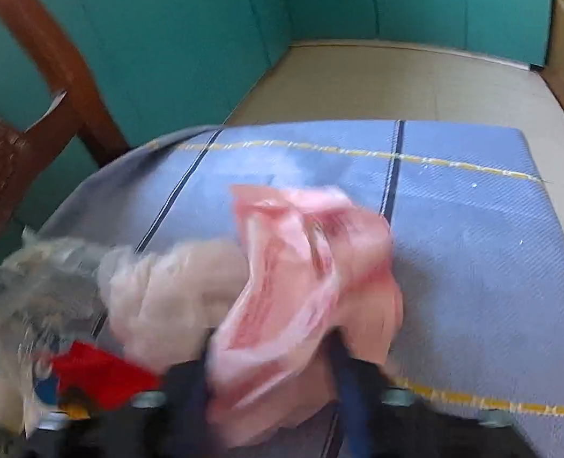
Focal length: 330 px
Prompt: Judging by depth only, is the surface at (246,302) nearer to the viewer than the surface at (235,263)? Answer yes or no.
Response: Yes

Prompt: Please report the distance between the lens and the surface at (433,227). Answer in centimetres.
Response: 18.3

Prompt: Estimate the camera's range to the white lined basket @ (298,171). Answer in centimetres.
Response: Not in view

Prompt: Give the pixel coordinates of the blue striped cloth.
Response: (466,226)

